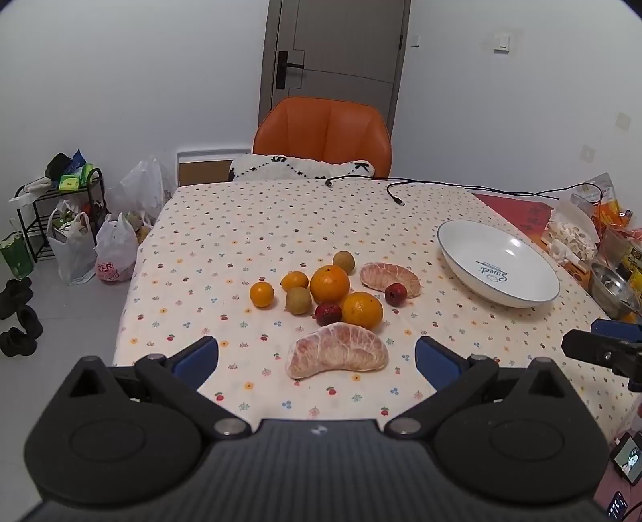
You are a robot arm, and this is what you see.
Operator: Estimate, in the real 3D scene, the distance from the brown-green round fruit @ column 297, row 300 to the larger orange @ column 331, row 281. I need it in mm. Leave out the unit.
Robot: 38
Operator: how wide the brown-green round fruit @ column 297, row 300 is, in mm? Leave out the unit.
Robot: 25
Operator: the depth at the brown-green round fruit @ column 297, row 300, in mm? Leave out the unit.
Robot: 285
